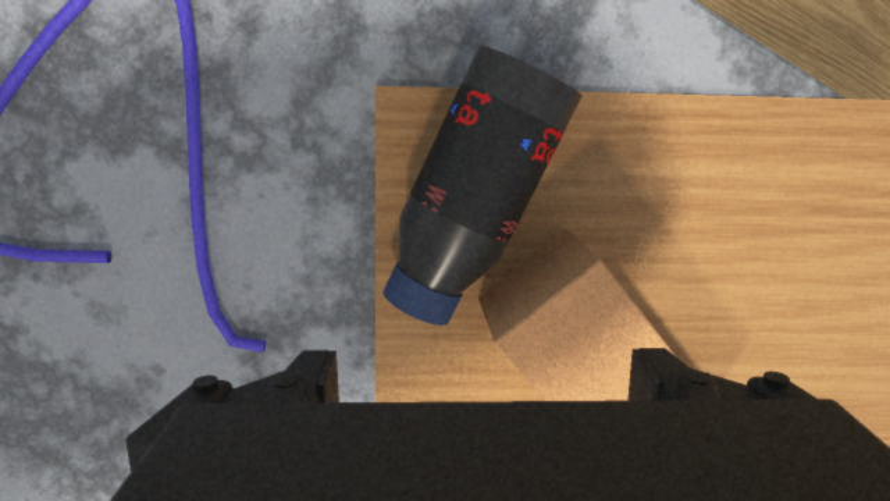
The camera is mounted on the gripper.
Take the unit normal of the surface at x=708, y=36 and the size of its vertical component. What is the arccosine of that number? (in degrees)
0°.

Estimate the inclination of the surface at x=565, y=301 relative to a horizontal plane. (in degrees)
1°.

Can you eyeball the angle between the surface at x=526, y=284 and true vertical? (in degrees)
0°.

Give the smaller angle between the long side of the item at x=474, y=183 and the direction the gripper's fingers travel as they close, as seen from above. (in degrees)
64°.

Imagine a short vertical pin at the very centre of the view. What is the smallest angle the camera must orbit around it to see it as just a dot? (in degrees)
16°.

